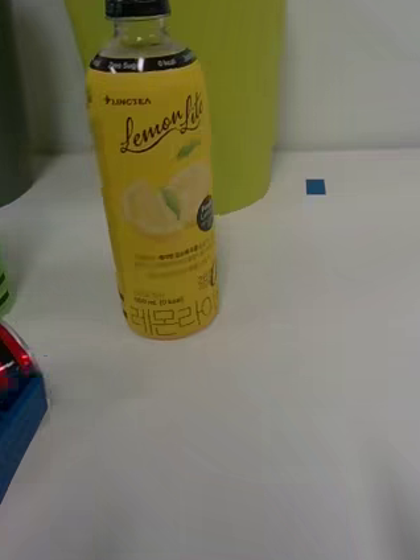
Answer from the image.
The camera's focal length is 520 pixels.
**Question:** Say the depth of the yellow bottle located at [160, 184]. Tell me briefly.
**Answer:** Around 10.5 inches.

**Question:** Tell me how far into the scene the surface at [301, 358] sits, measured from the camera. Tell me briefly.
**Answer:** 12.2 inches from the camera.

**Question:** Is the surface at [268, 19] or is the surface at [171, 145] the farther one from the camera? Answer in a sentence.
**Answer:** The surface at [268, 19] sits farther back.

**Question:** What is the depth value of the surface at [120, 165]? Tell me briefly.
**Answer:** Around 10.4 inches.

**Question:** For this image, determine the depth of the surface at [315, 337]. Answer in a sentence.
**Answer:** I'd estimate 12.8 inches.

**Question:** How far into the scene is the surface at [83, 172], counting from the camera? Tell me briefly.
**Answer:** Around 22.5 inches.

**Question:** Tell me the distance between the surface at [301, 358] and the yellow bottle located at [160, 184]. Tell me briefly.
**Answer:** ~5.2 inches

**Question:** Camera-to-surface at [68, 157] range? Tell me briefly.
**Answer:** Looks like 24.0 inches.

